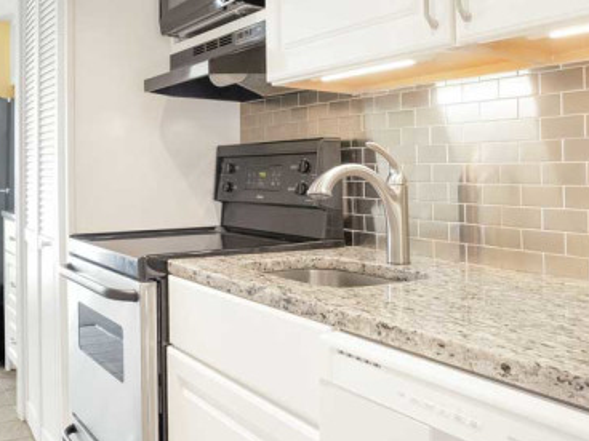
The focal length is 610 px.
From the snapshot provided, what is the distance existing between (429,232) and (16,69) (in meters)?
2.07

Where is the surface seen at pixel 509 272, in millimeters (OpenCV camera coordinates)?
(490, 118, 1496)

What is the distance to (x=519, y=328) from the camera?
0.95m

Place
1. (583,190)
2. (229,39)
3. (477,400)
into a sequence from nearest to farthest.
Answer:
(477,400)
(583,190)
(229,39)

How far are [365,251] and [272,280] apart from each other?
22.0 inches

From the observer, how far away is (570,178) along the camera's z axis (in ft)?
4.61

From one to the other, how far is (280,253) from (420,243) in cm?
38

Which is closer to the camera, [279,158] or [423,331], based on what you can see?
[423,331]

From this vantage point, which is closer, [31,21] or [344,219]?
[344,219]

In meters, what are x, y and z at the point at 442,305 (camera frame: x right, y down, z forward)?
(0.25, 0.15, 1.10)

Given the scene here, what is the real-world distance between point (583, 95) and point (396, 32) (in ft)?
1.37

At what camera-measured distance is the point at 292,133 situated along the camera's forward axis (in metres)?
2.19

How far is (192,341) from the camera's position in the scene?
1.47 metres

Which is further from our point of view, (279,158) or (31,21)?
(31,21)

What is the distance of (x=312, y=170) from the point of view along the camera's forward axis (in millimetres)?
1944

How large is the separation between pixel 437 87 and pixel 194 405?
40.7 inches

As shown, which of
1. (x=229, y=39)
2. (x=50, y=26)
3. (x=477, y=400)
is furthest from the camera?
(x=50, y=26)

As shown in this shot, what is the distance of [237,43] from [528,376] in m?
1.36

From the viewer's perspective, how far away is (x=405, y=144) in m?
1.77

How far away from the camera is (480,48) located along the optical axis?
1.29 metres

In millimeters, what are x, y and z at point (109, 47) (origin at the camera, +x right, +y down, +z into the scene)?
(-678, -636, 2147)

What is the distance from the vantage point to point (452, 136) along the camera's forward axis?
164 cm

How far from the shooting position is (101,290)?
5.62ft
